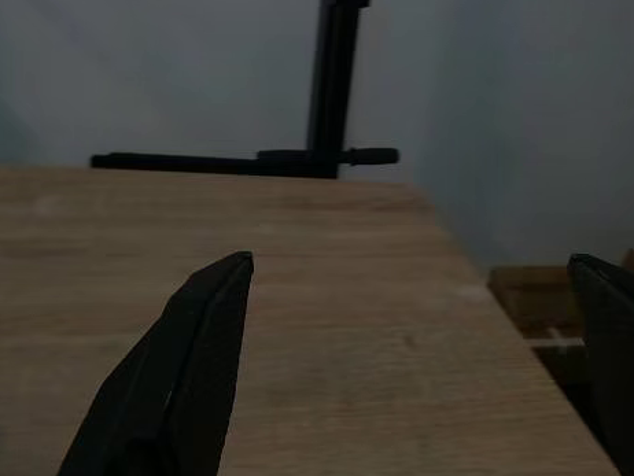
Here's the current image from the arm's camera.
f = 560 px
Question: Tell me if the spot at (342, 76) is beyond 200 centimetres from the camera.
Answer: No

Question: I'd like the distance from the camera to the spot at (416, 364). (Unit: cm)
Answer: That's 37.2 centimetres.

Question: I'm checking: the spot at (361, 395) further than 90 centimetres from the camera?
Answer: No

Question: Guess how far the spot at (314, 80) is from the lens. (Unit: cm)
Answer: 94.2 centimetres, roughly.

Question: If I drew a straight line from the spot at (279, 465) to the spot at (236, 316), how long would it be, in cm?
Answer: The distance is about 22.3 centimetres.

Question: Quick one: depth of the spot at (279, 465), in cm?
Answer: About 29.5 centimetres.

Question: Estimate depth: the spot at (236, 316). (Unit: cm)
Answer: Close to 9.6 centimetres.

